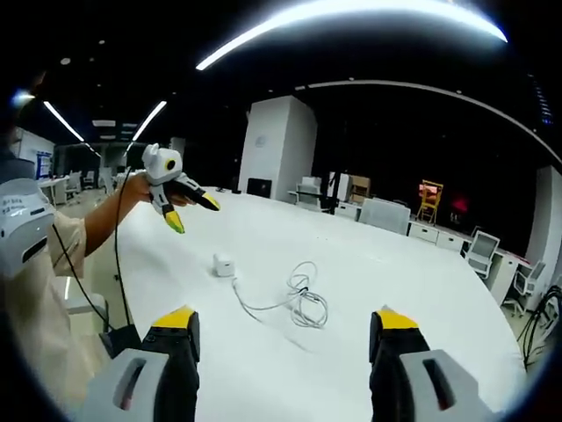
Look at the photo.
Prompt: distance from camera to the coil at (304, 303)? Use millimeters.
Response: Approx. 289 millimeters

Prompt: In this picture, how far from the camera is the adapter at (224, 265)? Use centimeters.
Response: Approx. 32.5 centimeters

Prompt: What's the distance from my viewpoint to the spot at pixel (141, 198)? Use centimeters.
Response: Approx. 34.1 centimeters

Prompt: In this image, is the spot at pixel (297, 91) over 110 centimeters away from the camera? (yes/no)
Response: Yes

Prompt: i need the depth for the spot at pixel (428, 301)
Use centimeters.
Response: Approx. 29.4 centimeters

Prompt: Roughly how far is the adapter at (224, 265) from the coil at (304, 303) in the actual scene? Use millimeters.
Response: Approx. 158 millimeters

